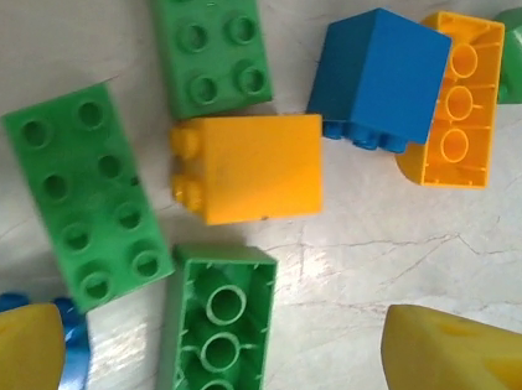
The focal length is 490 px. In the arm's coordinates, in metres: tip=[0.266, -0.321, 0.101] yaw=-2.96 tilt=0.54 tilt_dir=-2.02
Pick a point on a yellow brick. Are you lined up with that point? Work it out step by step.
Yellow brick: at (249, 170)
Where the gripper would land: (156, 258)
Offset right in the image ~ 0.026 m
Offset up in the image ~ 0.027 m
Image right, in the arm's axes = (cos(yaw), sin(yaw)) = (cos(-2.96), sin(-2.96)) = (-0.984, -0.181)
Image up, in the arm's axes = (-sin(yaw), cos(yaw)) = (0.181, -0.984)
Move = offset right * image right + offset up * image up = 0.026 * (-0.984, -0.181) + 0.027 * (0.181, -0.984) = (-0.021, -0.031) m
New position = tip + move = (0.266, -0.321) + (-0.021, -0.031) = (0.245, -0.352) m
Distance to move = sqrt((-0.021)**2 + (-0.031)**2) = 0.037 m
Lined up (within 0.02 m)? 0.037 >= 0.02, so no
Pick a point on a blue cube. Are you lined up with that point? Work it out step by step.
Blue cube: at (382, 65)
Where the gripper would land: (156, 258)
Offset right in the image ~ 0.072 m
Offset up in the image ~ 0.060 m
Image right, in the arm's axes = (cos(yaw), sin(yaw)) = (cos(-2.96), sin(-2.96)) = (-0.984, -0.181)
Image up, in the arm's axes = (-sin(yaw), cos(yaw)) = (0.181, -0.984)
Move = offset right * image right + offset up * image up = 0.072 * (-0.984, -0.181) + 0.060 * (0.181, -0.984) = (-0.060, -0.072) m
New position = tip + move = (0.266, -0.321) + (-0.060, -0.072) = (0.206, -0.393) m
Distance to move = sqrt((-0.060)**2 + (-0.072)**2) = 0.094 m
Lined up (within 0.02 m)? 0.094 >= 0.02, so no
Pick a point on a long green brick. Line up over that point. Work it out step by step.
Long green brick: at (220, 295)
Where the gripper would land: (156, 258)
Offset right in the image ~ 0.023 m
Offset up in the image ~ -0.016 m
Image right, in the arm's axes = (cos(yaw), sin(yaw)) = (cos(-2.96), sin(-2.96)) = (-0.984, -0.181)
Image up, in the arm's axes = (-sin(yaw), cos(yaw)) = (0.181, -0.984)
Move = offset right * image right + offset up * image up = 0.023 * (-0.984, -0.181) + (-0.016) * (0.181, -0.984) = (-0.026, 0.012) m
New position = tip + move = (0.266, -0.321) + (-0.026, 0.012) = (0.240, -0.309) m
Distance to move = sqrt((-0.026)**2 + 0.012**2) = 0.029 m
Lined up before the move (within 0.02 m)? 0.029 >= 0.02, so no
